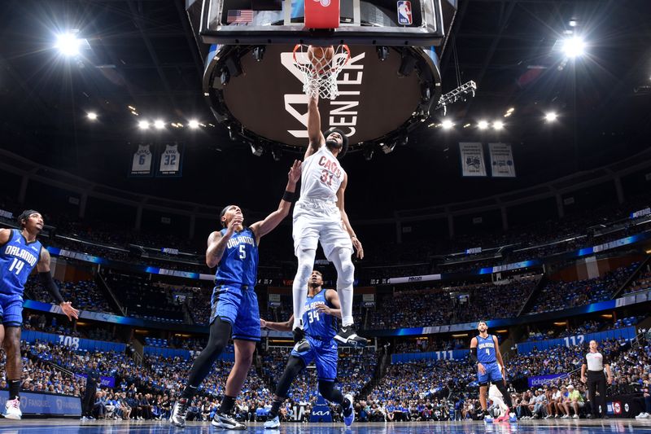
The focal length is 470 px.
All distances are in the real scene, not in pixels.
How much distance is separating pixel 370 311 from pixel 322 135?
32.6m

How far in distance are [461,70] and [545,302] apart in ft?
58.4

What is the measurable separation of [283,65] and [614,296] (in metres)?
24.9

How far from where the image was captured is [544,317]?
2880 centimetres

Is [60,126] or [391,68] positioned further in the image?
[60,126]

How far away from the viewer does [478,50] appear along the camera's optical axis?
65.0ft

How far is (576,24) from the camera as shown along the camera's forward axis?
1789cm

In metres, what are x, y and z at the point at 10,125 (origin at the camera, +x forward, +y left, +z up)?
(26.62, 17.84, 5.16)

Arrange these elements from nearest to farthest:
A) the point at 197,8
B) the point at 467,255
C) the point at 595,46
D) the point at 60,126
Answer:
1. the point at 197,8
2. the point at 595,46
3. the point at 60,126
4. the point at 467,255

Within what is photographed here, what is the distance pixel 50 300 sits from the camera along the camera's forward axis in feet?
93.6

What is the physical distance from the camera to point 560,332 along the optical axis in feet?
104

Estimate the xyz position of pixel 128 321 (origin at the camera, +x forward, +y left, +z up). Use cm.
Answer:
(2998, 1257, -664)

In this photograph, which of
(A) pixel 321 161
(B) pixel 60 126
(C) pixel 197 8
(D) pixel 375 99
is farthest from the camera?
(B) pixel 60 126

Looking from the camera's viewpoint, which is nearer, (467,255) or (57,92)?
(57,92)

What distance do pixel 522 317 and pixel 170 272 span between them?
2411 cm

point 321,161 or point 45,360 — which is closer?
point 321,161

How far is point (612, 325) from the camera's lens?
2678cm

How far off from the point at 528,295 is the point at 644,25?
62.2ft

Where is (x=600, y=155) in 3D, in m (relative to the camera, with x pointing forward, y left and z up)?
(30.31, -17.74, 3.98)

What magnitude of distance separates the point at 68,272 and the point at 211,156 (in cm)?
1353

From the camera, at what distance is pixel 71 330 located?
30109 millimetres

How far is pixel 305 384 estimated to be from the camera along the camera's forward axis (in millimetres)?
26406

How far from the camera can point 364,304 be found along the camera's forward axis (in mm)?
37469
